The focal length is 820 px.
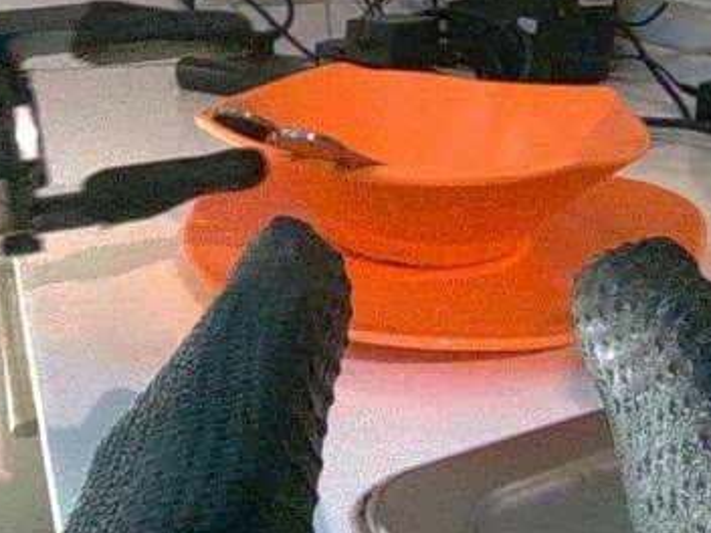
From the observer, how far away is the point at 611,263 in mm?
96

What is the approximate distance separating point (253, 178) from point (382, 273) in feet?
0.21

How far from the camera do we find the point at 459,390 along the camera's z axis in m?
0.26

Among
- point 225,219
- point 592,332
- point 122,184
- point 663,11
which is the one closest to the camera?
point 592,332

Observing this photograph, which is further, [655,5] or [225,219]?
[655,5]

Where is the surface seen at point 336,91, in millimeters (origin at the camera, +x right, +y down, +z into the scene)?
(-10, -93, 424)

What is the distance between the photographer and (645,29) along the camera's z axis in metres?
0.70

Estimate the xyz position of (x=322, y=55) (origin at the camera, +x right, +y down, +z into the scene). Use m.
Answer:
(-0.026, -0.164, 0.619)

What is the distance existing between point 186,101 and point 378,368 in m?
0.42

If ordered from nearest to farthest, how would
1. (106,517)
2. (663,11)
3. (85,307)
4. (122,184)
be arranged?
(106,517) < (122,184) < (85,307) < (663,11)

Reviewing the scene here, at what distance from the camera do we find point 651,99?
0.64m

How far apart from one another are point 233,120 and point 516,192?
100 millimetres

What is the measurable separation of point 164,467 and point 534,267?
27.5cm

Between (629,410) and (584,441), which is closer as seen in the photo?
(629,410)

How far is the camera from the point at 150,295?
1.065 feet

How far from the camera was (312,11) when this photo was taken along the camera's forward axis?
0.82 m

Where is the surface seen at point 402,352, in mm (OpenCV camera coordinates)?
(17, 29, 281)

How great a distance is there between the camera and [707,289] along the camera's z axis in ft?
0.28

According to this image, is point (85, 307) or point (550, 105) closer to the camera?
point (85, 307)

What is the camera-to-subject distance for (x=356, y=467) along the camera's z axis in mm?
227

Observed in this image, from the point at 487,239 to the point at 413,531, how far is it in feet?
0.45

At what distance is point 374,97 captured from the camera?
0.43 m

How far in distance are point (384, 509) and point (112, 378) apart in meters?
0.11
